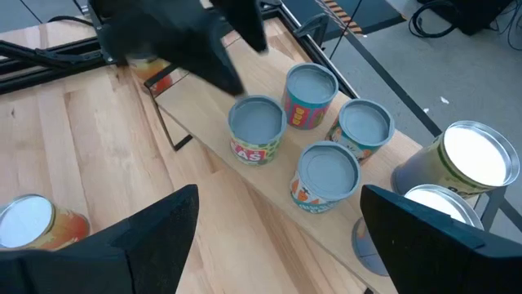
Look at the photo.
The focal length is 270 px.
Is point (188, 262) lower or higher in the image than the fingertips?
Point (188, 262) is lower in the image.
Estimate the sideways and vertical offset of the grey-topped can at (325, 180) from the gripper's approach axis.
In the gripper's frame, pointing the fingers straight at the grey-topped can at (325, 180) calls for a shift of 56 mm right and 70 mm down.
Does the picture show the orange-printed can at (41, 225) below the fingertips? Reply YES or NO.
YES.
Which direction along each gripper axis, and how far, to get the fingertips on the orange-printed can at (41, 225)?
In the end effector's own frame, reaching the orange-printed can at (41, 225) takes a move of 281 mm left, 148 mm down and 175 mm forward.
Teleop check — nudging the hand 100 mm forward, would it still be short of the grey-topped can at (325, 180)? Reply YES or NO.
YES
